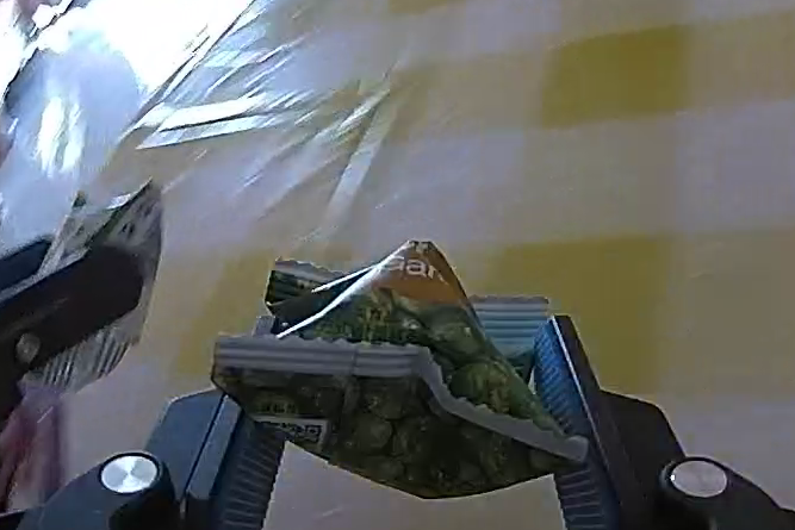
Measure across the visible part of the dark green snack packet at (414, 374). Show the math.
Physical size ≈ 2.9 cm
Opposite edges: (312, 452), (480, 325)
Size in pixels = sqrt((480 - 312)^2 + (452 - 325)^2) = 211 px
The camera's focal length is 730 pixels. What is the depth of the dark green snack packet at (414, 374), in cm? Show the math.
Distance from the camera = focal length * physical size / size in pixels = 730 * 2.9 / 211 = 10.0 cm
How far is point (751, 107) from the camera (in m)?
0.23
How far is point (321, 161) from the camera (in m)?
0.31
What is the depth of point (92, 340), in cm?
15.2
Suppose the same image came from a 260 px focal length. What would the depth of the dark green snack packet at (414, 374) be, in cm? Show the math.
Distance from the camera = focal length * physical size / size in pixels = 260 * 2.9 / 211 = 3.6 cm
